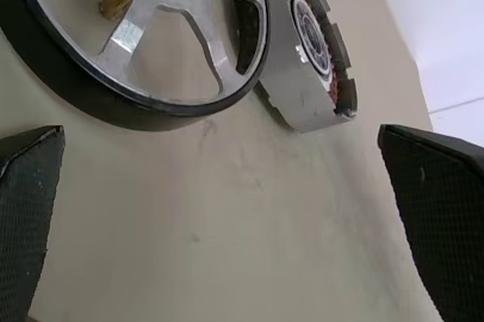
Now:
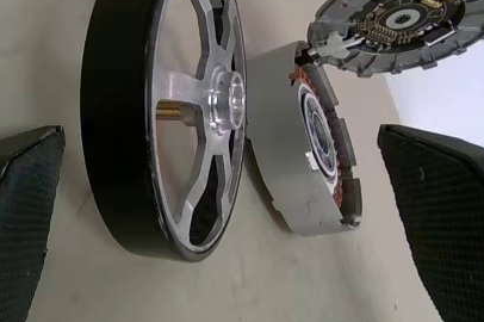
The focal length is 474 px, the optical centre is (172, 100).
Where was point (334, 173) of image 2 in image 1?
[328, 72]
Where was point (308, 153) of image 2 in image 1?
[298, 47]
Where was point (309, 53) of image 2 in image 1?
out of view
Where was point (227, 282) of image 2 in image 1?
[228, 163]
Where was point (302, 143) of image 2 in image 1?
[291, 37]
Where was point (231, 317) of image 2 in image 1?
[234, 194]
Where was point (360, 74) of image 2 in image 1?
out of view
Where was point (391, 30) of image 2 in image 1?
out of view
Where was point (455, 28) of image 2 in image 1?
out of view
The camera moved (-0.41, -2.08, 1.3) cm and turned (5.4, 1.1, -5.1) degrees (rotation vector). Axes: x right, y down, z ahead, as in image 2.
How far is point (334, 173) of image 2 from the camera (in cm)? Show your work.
In image 1: (328, 72)
Lens distortion: small
Without the rotation = (328, 72) rotated by (-5.4, -1.1, 5.1) degrees = (318, 130)
Disparity in y = 130 - 173 = -43 px
Pixels from centre = 130 - 100 = 30 px
Depth = (focal length · move down - pixels from centre · move ahead) / disparity = (474 · (-2.08) - 30 · 1.3) / (-43) = (-985.92 - 39) / (-43) = -1024.92 / (-43) = 23.8 cm
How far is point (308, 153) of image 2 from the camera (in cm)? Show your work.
In image 1: (298, 47)
Lens distortion: small
Without the rotation = (298, 47) rotated by (-5.4, -1.1, 5.1) degrees = (290, 103)
Disparity in y = 103 - 153 = -50 px
Pixels from centre = 103 - 100 = 3 px
Depth = (focal length · move down - pixels from centre · move ahead) / disparity = (474 · (-2.08) - 3 · 1.3) / (-50) = (-985.92 - 3.9) / (-50) = -989.82 / (-50) = 19.8 cm
